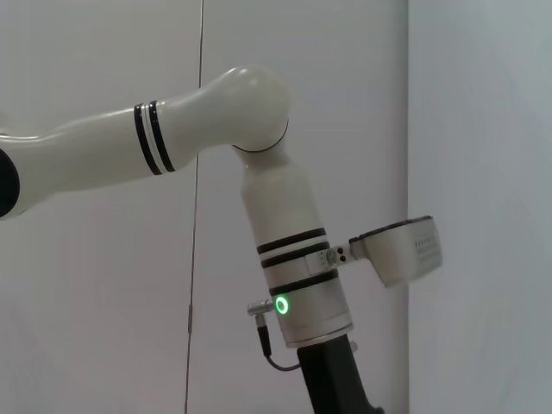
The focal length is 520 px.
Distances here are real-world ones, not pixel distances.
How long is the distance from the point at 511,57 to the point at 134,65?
1.756 ft

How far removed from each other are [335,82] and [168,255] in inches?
15.39

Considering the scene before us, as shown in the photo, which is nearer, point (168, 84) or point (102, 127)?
point (102, 127)

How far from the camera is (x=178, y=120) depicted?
371 mm

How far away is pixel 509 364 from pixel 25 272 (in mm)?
669

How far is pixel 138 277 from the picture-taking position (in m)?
0.805

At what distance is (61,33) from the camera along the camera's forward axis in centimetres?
78.7

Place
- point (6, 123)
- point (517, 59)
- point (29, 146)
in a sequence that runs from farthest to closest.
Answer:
point (6, 123) → point (517, 59) → point (29, 146)

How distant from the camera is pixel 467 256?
72.0 cm

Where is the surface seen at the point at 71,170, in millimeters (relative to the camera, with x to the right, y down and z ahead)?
(-149, -27, 373)

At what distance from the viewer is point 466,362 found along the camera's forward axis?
0.722 metres

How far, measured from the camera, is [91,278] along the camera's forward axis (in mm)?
790

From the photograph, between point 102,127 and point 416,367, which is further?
point 416,367

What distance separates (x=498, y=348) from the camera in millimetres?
658

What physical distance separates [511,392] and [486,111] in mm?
353

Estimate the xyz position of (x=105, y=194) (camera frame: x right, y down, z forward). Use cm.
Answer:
(-26.7, -2.1, 79.7)

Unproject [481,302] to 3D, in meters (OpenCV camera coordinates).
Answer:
(0.262, 0.123, 0.690)

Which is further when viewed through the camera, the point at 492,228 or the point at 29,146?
the point at 492,228

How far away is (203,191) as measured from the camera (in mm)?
831

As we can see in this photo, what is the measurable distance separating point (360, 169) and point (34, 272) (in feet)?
1.736

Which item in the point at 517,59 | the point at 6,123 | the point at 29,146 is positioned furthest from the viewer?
the point at 6,123

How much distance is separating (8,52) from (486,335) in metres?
0.776

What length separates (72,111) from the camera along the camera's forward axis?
2.581 feet
